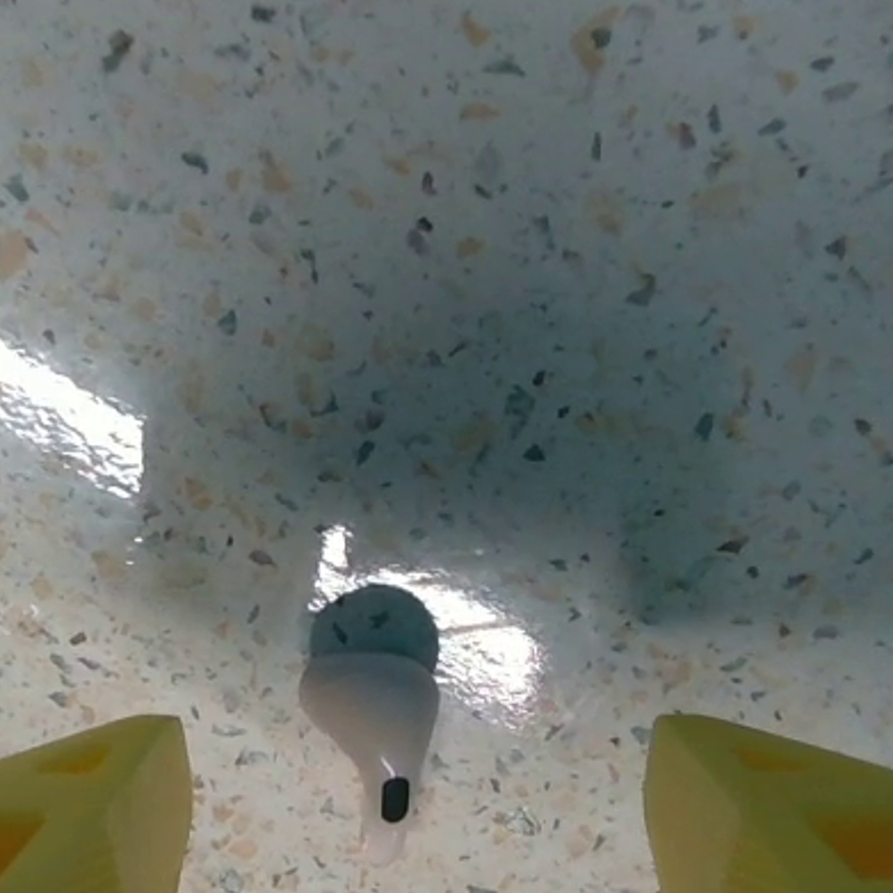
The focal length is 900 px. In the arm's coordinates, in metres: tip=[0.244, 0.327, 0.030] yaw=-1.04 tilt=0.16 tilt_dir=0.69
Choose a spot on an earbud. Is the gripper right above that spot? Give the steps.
Earbud: at (371, 711)
Spot straight below the gripper: (418, 698)
Gap right in the picture ~ -0.005 m
Gap up in the picture ~ -0.001 m
Picture right, in the arm's axes = (cos(yaw), sin(yaw)) = (cos(-1.04), sin(-1.04)) = (0.506, -0.862)
Picture up, in the arm's axes = (-sin(yaw), cos(yaw)) = (0.862, 0.506)
Move = gap right * picture right + gap up * picture up = -0.005 * (0.506, -0.862) + (-0.001) * (0.862, 0.506) = (-0.003, 0.004) m
Target = tip + move = (0.244, 0.327) + (-0.003, 0.004) = (0.241, 0.331) m
Length of the move = sqrt((-0.003)**2 + 0.004**2) = 0.005 m
Lined up (within 0.02 m)? 0.005 < 0.02, so yes
